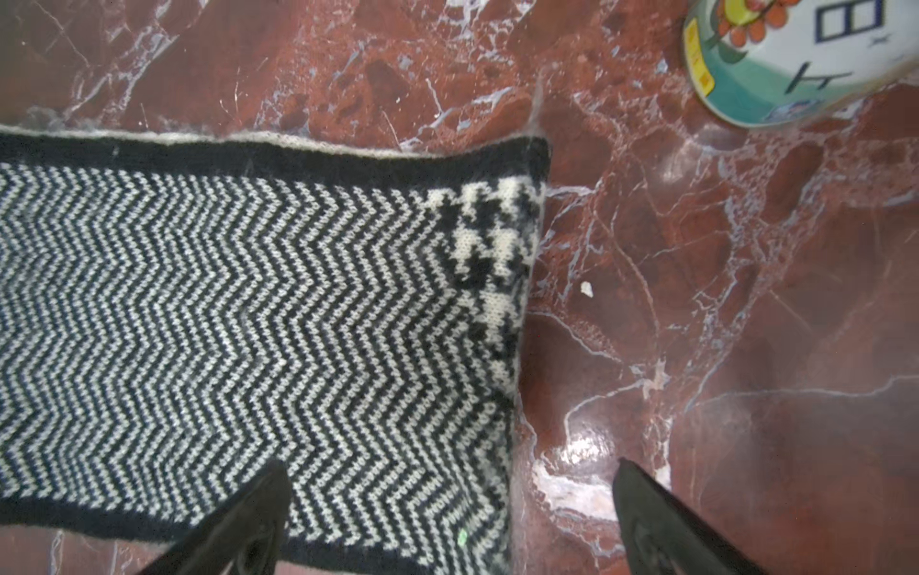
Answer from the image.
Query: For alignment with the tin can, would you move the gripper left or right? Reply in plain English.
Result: To grasp the tin can, the jaws have to slide right.
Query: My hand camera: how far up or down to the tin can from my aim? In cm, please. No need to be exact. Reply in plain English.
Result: In end-effector coordinates, the vertical delta from the gripper's pointing axis to the tin can is 11 cm up.
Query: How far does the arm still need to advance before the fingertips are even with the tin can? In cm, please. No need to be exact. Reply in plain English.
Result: The forward offset of the tin can from the gripper's fingertips along the gripper's axis is 8 cm.
